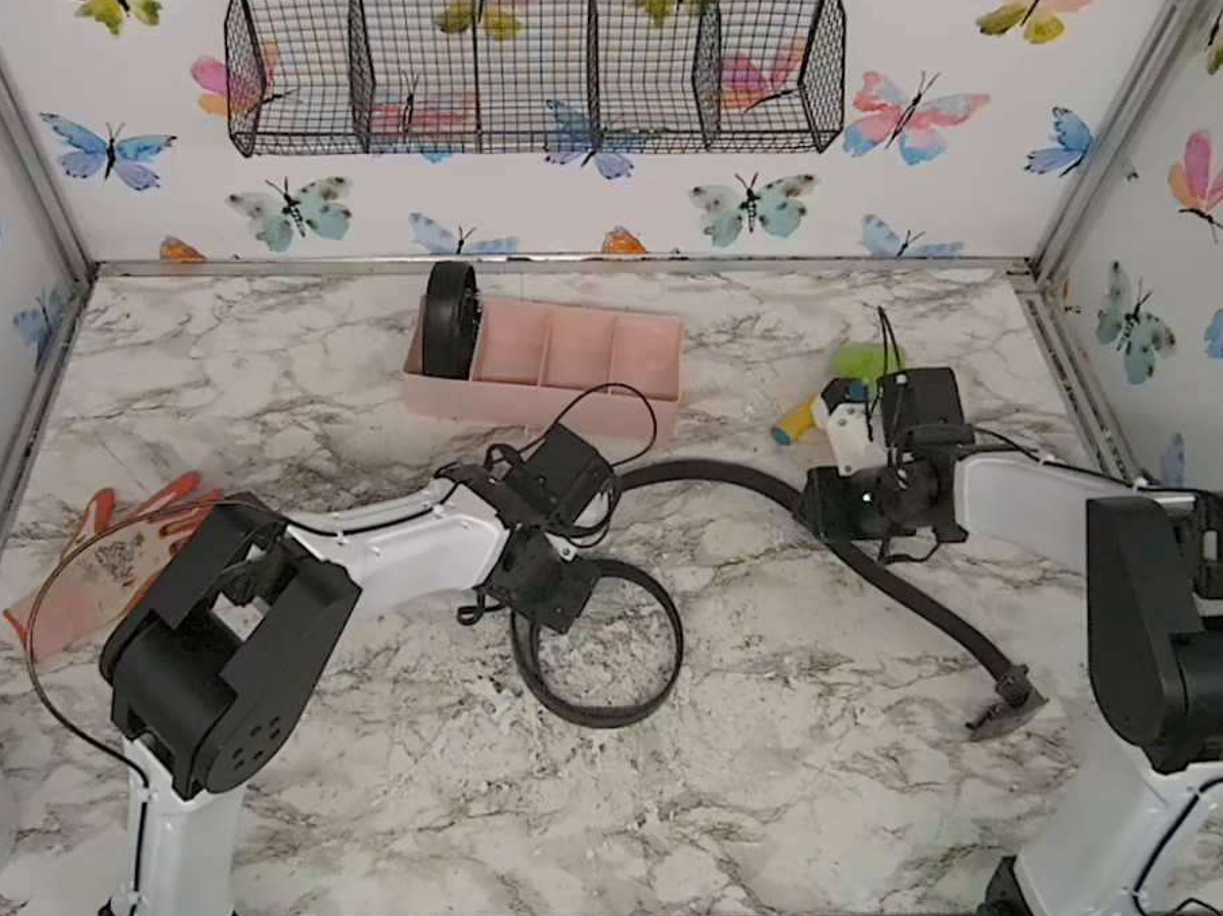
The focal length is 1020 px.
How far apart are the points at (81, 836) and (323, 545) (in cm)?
47.0
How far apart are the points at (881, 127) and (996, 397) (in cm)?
32.4
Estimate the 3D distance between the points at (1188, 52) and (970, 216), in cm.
28.0
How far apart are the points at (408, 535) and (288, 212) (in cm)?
71.4
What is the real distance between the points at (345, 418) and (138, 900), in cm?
56.0
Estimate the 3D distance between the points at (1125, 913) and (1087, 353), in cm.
74.9
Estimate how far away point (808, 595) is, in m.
0.965
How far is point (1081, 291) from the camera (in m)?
1.225
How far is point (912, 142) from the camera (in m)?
1.156
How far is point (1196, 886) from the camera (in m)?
0.805
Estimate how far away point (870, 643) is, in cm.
93.6
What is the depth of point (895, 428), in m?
0.834
